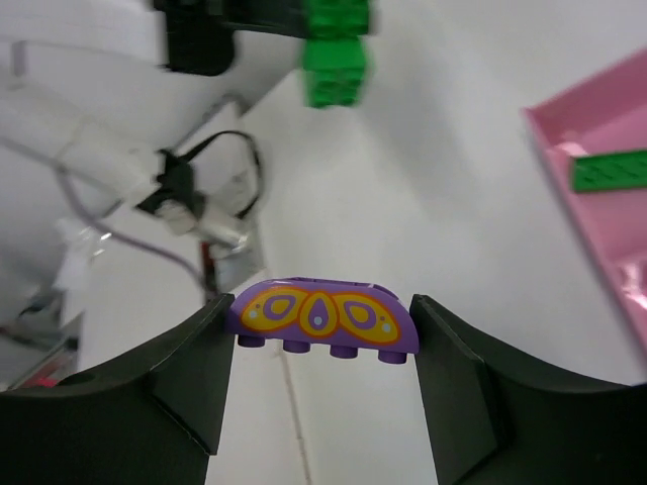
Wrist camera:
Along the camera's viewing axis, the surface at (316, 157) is 22.8 in out.
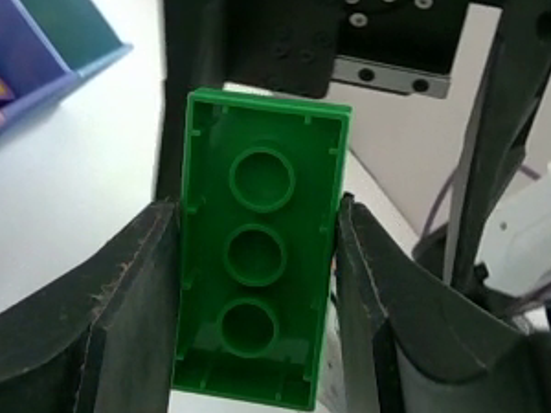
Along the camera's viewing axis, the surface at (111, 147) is 21.2 in out.
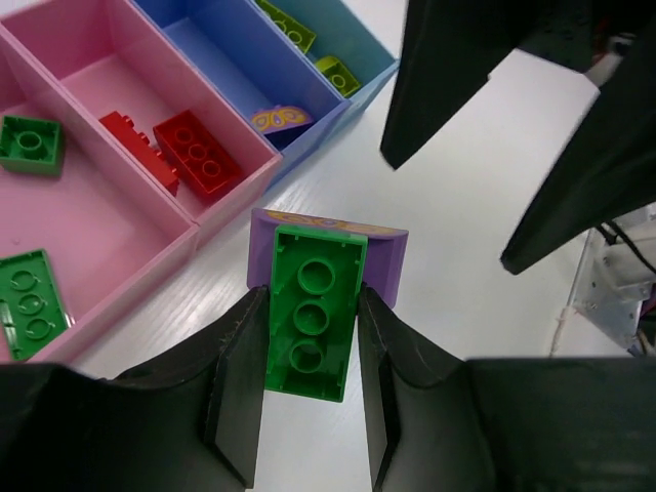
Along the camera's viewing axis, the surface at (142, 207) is 11.2 in out.
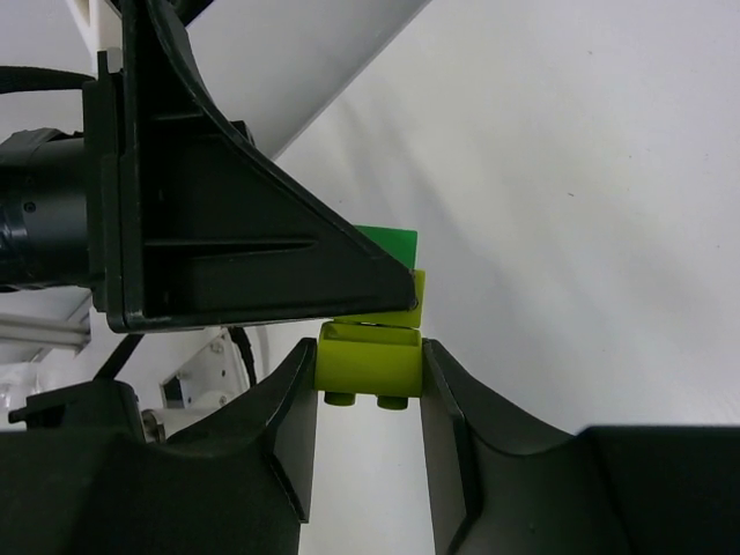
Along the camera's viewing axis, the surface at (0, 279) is 6.6 in out.
